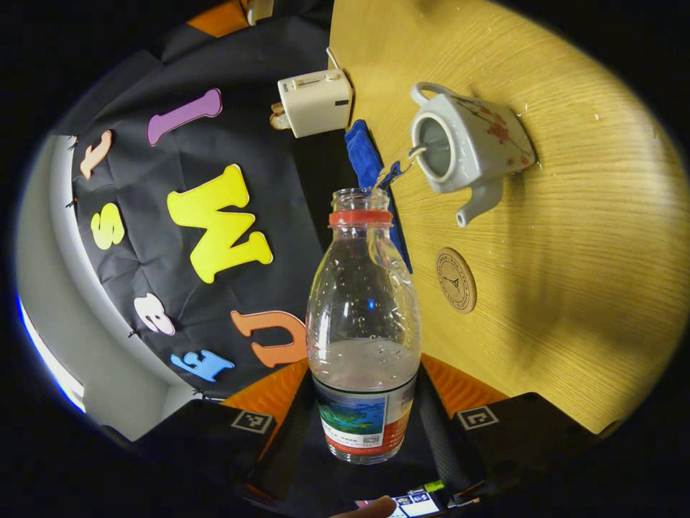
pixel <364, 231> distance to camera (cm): 9.7
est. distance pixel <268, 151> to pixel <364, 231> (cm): 58.5
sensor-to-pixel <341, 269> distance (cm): 9.8
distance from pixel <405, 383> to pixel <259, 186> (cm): 61.1
